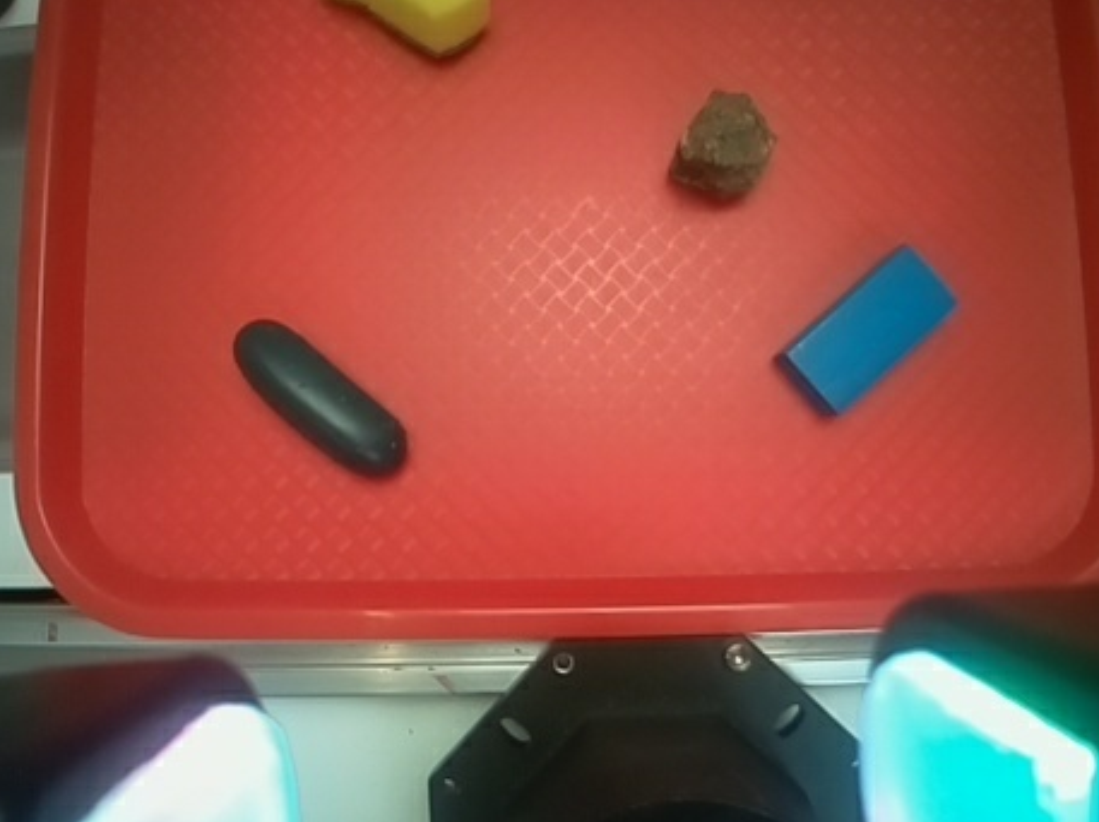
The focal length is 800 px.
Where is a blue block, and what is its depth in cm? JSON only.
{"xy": [869, 330], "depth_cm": 27.4}
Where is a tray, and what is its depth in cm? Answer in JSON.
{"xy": [578, 541], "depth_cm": 28.0}
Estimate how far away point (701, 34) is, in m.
0.292
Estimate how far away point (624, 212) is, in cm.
28.7
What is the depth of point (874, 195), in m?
0.291
